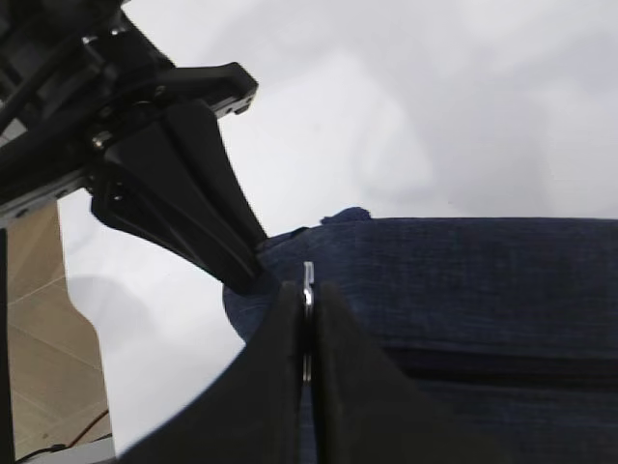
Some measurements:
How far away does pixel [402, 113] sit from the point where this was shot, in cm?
46 centimeters

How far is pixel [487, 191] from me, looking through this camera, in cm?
40 centimeters

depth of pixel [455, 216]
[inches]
16 inches

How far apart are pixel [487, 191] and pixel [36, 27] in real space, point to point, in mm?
338 millimeters

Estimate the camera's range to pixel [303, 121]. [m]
0.49 meters

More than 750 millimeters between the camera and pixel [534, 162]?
no

